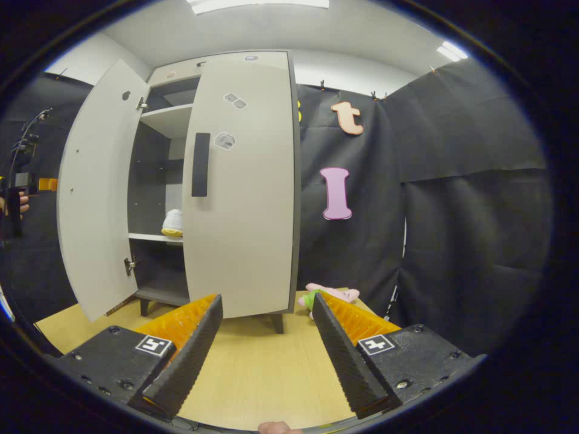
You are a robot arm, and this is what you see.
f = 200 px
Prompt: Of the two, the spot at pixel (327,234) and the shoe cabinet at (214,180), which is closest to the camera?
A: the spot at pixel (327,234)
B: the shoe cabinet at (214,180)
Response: B

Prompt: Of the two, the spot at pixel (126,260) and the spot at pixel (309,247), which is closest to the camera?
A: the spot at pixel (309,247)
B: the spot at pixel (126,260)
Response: B

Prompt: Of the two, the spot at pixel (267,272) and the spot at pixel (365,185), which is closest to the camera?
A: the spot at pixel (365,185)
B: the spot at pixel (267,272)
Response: B

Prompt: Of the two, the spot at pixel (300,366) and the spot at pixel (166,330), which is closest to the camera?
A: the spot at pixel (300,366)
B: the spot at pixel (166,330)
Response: B

